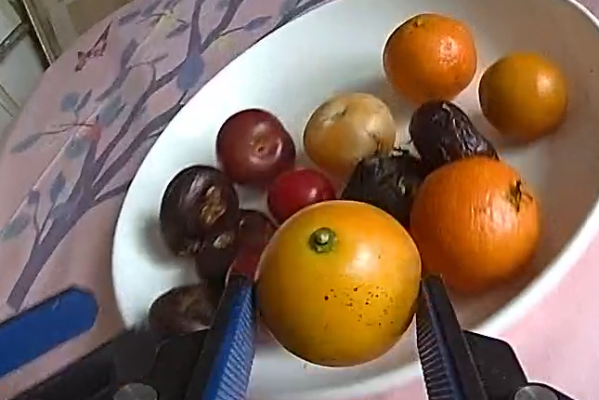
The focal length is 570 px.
The orange at [475, 220] doesn't move. Which way, right or left, does the dark brown fruit at [197, 203] need to travel in the image to reach it? Right
Check this for me: is the dark brown fruit at [197, 203] narrower than 90 mm? Yes
Answer farther or closer: relative to the camera, which way must the orange at [475, 220] move to reach the dark brown fruit at [197, 203]? Farther
